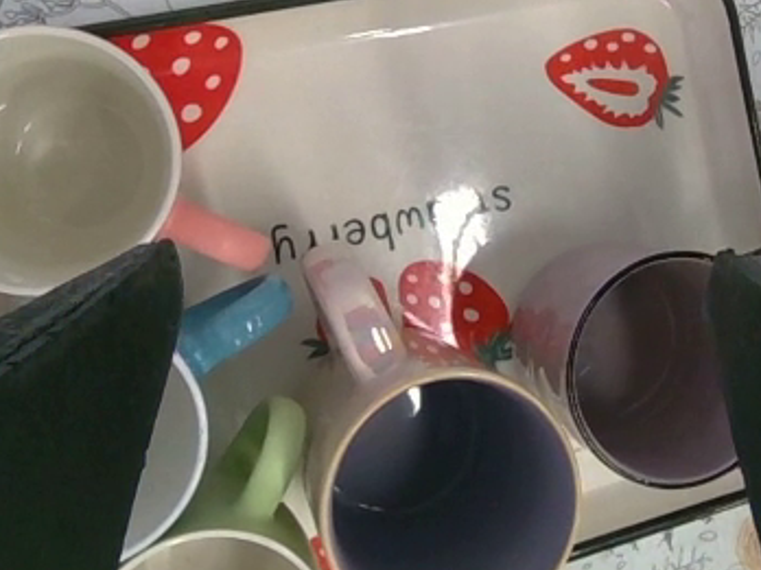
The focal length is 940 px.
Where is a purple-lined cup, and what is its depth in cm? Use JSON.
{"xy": [442, 488], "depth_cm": 39.2}
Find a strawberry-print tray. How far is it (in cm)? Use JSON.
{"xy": [475, 116], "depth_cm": 42.4}
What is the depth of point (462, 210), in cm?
42.2
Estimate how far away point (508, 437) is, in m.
0.35
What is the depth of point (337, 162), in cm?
40.8
